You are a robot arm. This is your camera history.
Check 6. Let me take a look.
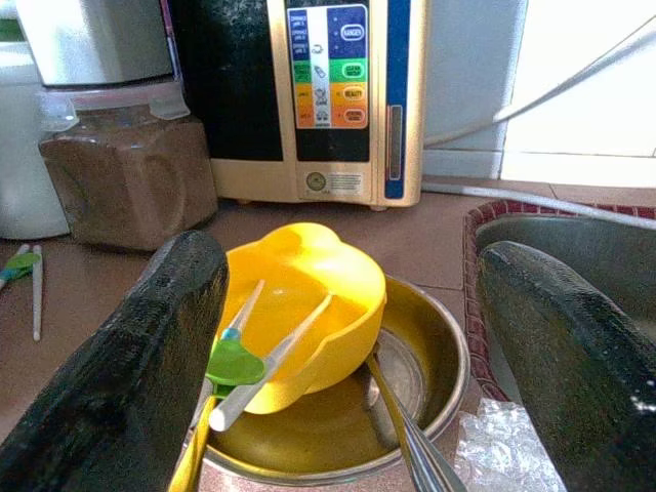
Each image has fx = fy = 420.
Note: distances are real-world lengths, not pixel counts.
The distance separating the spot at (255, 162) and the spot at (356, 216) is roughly 11.7 centimeters.
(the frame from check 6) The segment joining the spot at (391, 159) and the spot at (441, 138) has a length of 16.3 centimeters.
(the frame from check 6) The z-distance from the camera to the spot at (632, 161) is 48.1 centimeters.
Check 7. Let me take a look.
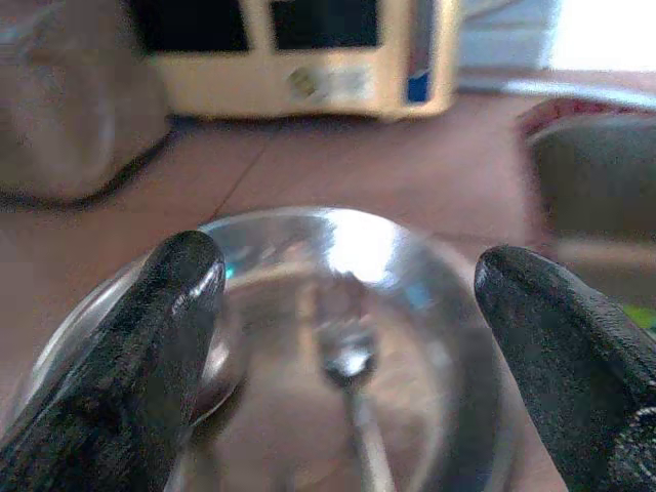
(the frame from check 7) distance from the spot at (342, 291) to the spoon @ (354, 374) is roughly 3.9 centimeters
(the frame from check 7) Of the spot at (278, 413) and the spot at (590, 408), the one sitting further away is the spot at (278, 413).
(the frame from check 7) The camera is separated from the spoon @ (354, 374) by 16.8 centimeters.
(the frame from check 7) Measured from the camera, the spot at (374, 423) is 15.3 centimeters away.
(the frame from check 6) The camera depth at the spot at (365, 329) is 20.4 centimeters.
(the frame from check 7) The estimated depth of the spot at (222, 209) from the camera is 25.7 centimeters.
